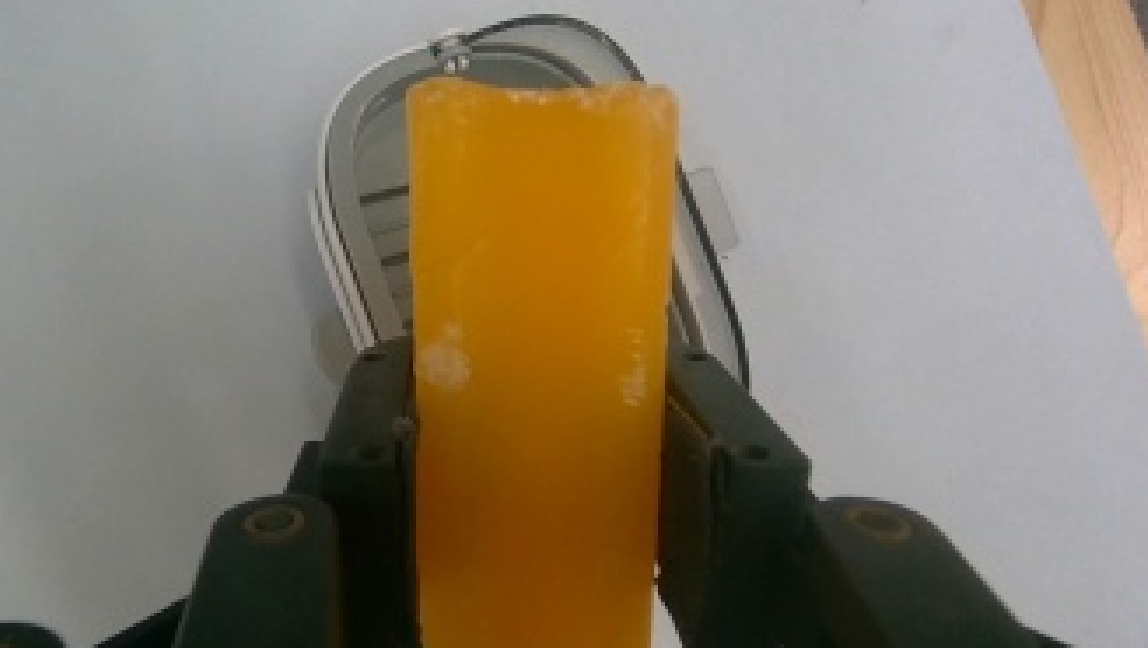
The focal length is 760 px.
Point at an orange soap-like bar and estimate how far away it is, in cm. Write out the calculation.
Pixel: (572, 415)
Endpoints: (421, 427), (659, 427)
Apparent size = 659 − 421 = 238 px
True size ≈ 2.7 cm
Depth = focal length × true size / apparent size = 760 × 2.7 / 238 = 8.6 cm
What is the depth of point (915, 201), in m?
0.25
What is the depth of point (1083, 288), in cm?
25.1
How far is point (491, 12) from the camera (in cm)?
23.6
